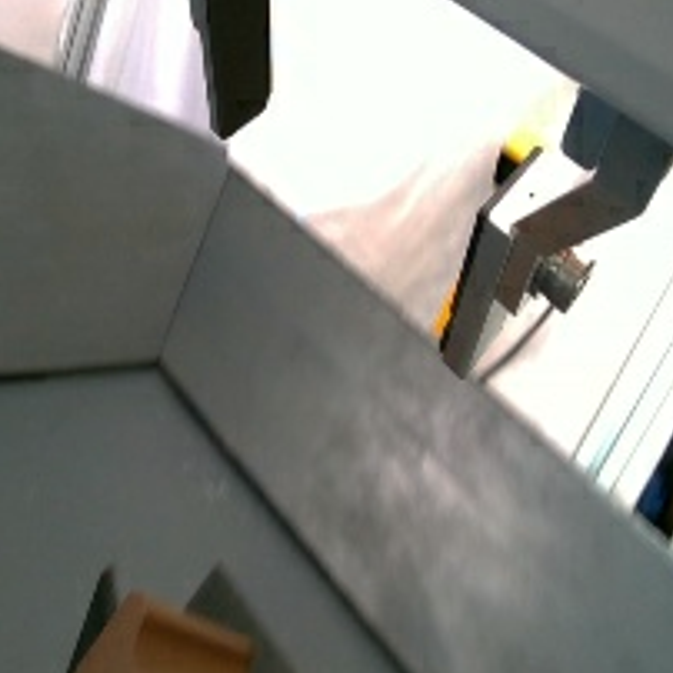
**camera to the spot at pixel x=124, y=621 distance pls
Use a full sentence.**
From the viewpoint of this photo, the spot at pixel x=124, y=621 is 17.1 cm away.

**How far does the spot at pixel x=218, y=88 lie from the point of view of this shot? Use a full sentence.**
The spot at pixel x=218, y=88 appears at a camera distance of 14.0 cm.

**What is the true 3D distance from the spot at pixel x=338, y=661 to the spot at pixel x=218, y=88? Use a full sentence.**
Measured point to point, the spot at pixel x=338, y=661 and the spot at pixel x=218, y=88 are 33.5 cm apart.

